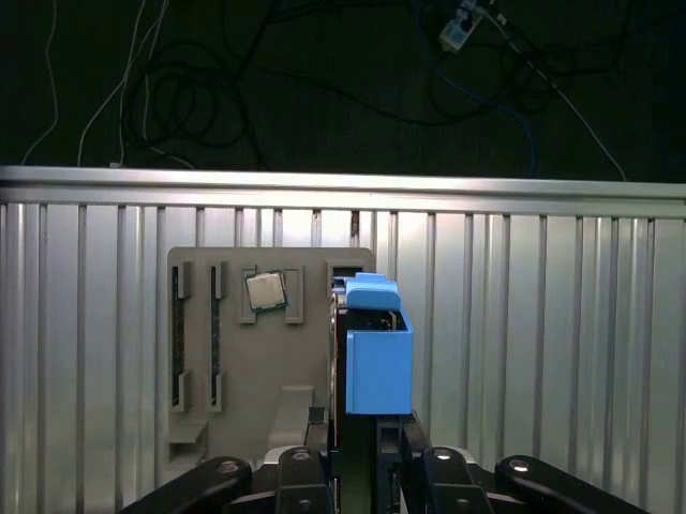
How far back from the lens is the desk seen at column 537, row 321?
Depth: 448 mm.

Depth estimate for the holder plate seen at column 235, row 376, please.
Somewhere near 430 mm.

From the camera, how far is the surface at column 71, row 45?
1256 mm.

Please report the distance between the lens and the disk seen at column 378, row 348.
Somewhere near 125 mm.

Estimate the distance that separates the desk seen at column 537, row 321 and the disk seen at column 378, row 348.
About 380 mm apart.

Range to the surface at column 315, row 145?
Looks like 1270 mm.

